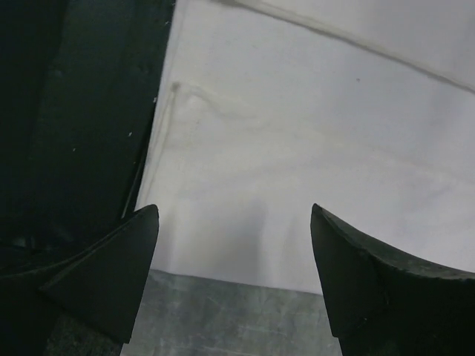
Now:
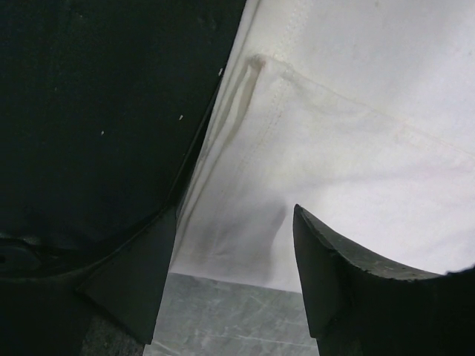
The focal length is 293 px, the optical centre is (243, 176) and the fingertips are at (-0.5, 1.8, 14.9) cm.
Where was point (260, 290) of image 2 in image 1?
[215, 290]
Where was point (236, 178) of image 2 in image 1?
[174, 175]
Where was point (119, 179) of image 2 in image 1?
[87, 185]
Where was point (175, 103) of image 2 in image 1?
[125, 123]
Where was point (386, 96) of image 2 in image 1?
[279, 104]
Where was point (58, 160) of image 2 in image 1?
[41, 172]
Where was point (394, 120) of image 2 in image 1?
[292, 122]
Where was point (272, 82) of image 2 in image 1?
[188, 99]
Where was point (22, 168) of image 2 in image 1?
[15, 180]
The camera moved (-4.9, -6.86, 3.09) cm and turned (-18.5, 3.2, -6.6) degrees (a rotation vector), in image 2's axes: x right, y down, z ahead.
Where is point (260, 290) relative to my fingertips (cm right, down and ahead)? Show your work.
In image 1: (215, 290)
Lens distortion: small
With the camera's turn undone = (215, 290) rotated by (18.5, -3.2, 6.6) degrees = (194, 186)
Shift in y = 186 - 290 = -104 px
Pixels from centre = 186 - 176 = 10 px
Depth = (focal length * move down - pixels from centre * move ahead) / shift = (293 * (-6.86) - 10 * 3.09) / (-104) = (-2009.98 - 30.9) / (-104) = -2040.88 / (-104) = 19.6 cm
Right of the camera = (x - centre x) * depth / focal length = (260 - 243) * 19.6 / 293 = 1.1 cm
Down from the camera = (y - centre y) * depth / focal length = (290 - 176) * 19.6 / 293 = 7.6 cm
Offset = (right, down, depth) - fingertips = (1.1, 7.6, 19.6) - (-0.5, 1.8, 14.9) = (1.6, 5.8, 4.7) cm
Is that point where the fingertips would close? no
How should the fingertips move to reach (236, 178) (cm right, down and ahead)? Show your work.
In image 1: (174, 175)
Lens distortion: small
With the camera's turn undone = (174, 175) rotated by (18.5, -3.2, 6.6) degrees = (158, 66)
Shift in y = 66 - 178 = -112 px
Pixels from centre = 66 - 176 = -110 px
Depth = (focal length * move down - pixels from centre * move ahead) / shift = (293 * (-6.86) - (-110) * 3.09) / (-112) = (-2009.98 - (-339.9)) / (-112) = -1670.08 / (-112) = 14.9 cm
Right of the camera = (x - centre x) * depth / focal length = (236 - 243) * 14.9 / 293 = -0.4 cm
Down from the camera = (y - centre y) * depth / focal length = (178 - 176) * 14.9 / 293 = 0.1 cm
Offset = (right, down, depth) - fingertips = (-0.4, 0.1, 14.9) - (-0.5, 1.8, 14.9) = (0.1, -1.7, 0.0) cm
Is that point where the fingertips would close? maybe
